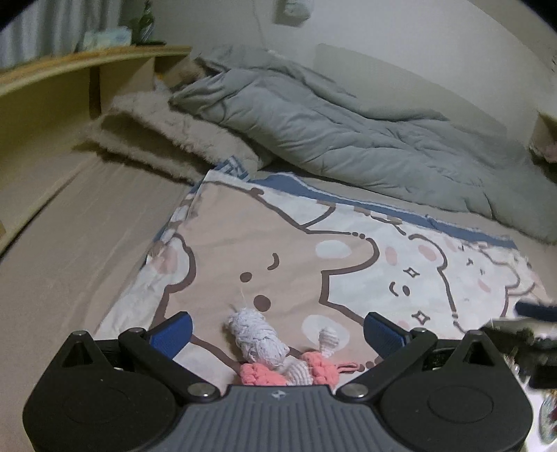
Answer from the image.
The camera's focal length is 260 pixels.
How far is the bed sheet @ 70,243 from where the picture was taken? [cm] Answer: It's roughly 33.9 cm from the lens.
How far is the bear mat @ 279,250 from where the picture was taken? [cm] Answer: It's roughly 42.2 cm from the lens.
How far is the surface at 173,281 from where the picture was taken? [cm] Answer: It's roughly 32.2 cm from the lens.
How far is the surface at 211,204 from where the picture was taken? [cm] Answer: It's roughly 43.9 cm from the lens.
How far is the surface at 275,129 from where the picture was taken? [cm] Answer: It's roughly 56.6 cm from the lens.
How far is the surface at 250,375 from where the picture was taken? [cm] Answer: It's roughly 22.5 cm from the lens.
